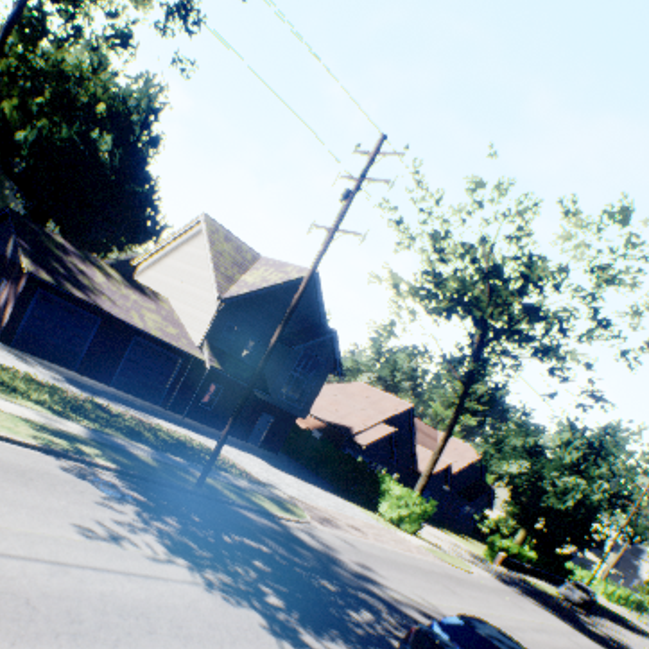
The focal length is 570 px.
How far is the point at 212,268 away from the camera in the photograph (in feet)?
108

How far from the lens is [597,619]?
142 feet

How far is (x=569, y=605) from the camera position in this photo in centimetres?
4270

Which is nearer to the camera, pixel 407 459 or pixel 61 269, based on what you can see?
pixel 61 269

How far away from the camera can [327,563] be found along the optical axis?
16.8 metres

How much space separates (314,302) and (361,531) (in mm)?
15877

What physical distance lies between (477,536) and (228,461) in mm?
45461

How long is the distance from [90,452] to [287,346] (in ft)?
70.4

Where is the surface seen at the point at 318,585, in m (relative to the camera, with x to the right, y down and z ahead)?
(-0.15, 6.77, 14.19)

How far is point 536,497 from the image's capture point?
50237 mm

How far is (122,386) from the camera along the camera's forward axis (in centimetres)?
2884

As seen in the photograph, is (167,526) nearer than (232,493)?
Yes

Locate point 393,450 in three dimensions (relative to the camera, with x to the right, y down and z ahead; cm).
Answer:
(512, 992, 4467)

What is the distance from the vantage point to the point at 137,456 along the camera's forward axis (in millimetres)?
16765

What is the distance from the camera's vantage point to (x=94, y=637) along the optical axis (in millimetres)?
6601

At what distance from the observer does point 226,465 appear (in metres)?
24.2

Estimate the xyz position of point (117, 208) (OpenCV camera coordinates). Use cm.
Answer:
(-2241, -1221, 6142)

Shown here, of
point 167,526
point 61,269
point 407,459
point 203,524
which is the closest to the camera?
point 167,526

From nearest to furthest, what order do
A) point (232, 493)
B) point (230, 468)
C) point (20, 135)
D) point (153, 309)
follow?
point (232, 493), point (230, 468), point (153, 309), point (20, 135)

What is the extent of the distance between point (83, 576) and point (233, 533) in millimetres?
7047

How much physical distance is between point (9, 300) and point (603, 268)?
26787 mm

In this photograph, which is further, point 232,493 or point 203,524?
point 232,493

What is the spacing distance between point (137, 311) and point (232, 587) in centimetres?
2070
